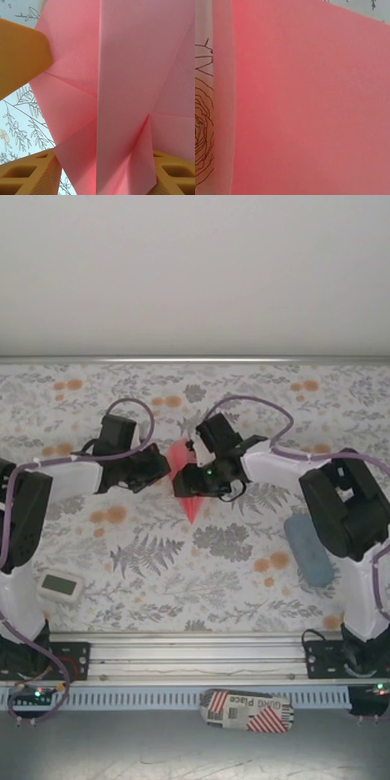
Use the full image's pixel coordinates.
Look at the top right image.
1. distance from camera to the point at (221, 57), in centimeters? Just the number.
12.0
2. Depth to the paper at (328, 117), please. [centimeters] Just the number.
11.4
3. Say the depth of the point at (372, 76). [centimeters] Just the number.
11.1
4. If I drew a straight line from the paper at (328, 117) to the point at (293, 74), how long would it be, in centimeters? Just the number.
1.7
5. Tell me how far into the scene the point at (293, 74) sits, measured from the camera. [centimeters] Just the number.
11.4
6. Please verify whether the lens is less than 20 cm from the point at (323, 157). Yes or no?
Yes.
